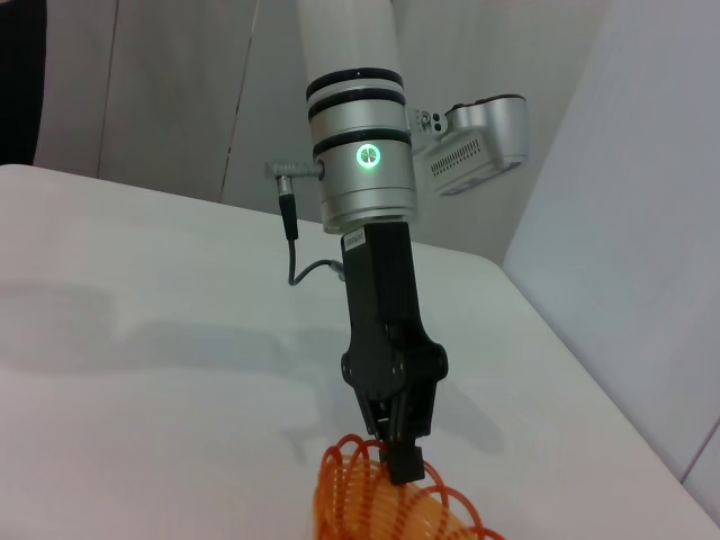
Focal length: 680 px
- depth reading for point x=131, y=318 (centimeters): 55.4
- depth reading for point x=455, y=353 (centimeters): 67.8
- depth reading for point x=18, y=250 (centimeters): 59.1
- depth reading for point x=134, y=123 (centimeters): 161.6
- depth reading for point x=305, y=132 (centimeters): 167.9
- depth reading for point x=86, y=493 (centimeters): 39.0
- point x=243, y=340 distance to camera (centimeters): 57.8
- point x=18, y=250 ↔ point x=134, y=123 distance (centimeters): 110.5
